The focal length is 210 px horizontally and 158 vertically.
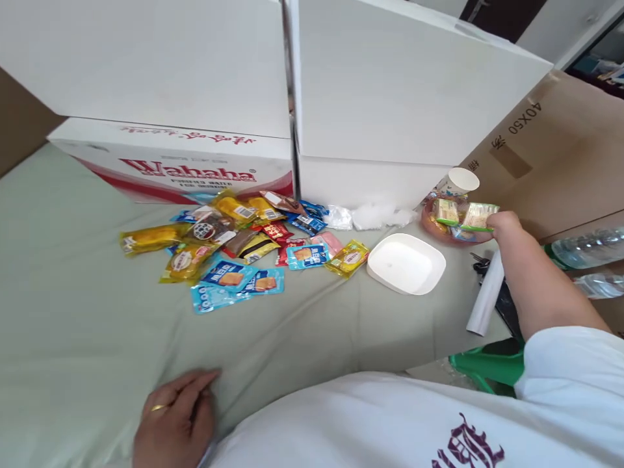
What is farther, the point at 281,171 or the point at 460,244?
the point at 460,244

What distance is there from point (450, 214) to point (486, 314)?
1.099 feet

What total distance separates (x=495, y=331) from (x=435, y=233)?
0.339 meters

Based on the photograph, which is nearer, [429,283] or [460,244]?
[429,283]

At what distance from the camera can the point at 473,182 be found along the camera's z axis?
1.748 ft

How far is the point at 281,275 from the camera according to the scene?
0.472 m

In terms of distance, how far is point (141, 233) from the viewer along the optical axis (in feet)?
1.607

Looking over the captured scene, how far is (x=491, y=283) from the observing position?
40.2 centimetres

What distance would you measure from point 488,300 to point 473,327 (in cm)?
8.7

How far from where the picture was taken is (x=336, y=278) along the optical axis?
0.457 metres

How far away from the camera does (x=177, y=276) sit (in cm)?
45.1

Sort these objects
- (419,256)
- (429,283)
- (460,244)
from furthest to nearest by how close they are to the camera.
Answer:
(460,244) > (419,256) > (429,283)

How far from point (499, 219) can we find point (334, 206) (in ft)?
1.320

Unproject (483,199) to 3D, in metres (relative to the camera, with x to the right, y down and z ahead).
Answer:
(0.561, -0.154, 0.561)

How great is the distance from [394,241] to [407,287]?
5.94 inches

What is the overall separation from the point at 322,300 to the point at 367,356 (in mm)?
156

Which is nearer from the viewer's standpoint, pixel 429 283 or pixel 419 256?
pixel 429 283

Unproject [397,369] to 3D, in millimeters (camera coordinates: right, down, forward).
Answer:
(157, 336, 355)

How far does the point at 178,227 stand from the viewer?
0.513 m

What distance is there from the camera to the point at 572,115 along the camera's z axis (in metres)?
0.314

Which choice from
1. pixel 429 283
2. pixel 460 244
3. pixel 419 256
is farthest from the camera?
pixel 460 244

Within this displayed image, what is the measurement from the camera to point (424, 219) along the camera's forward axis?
1.741ft

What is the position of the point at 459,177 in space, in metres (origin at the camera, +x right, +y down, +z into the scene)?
(0.444, -0.233, 0.536)
